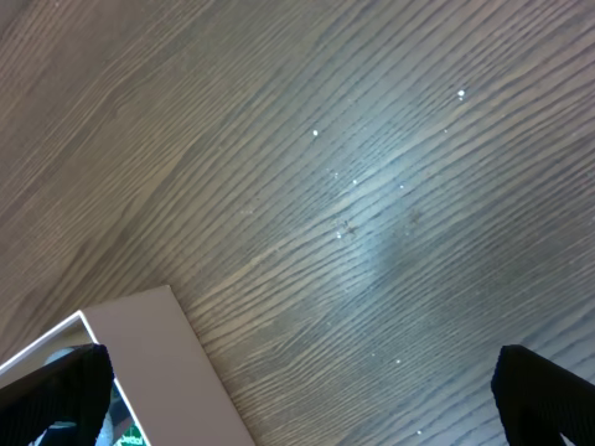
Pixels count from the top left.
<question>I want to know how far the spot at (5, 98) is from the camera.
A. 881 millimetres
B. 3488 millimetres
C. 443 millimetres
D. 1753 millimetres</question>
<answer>C</answer>
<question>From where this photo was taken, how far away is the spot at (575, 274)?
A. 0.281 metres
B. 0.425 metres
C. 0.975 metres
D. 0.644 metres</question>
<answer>A</answer>
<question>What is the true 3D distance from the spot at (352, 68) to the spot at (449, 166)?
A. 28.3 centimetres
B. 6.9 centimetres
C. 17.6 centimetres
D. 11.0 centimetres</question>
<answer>D</answer>
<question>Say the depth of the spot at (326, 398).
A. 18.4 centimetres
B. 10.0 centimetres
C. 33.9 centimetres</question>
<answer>C</answer>
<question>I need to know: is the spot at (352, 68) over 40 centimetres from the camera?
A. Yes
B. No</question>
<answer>B</answer>
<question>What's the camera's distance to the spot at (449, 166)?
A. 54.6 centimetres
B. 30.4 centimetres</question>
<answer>B</answer>
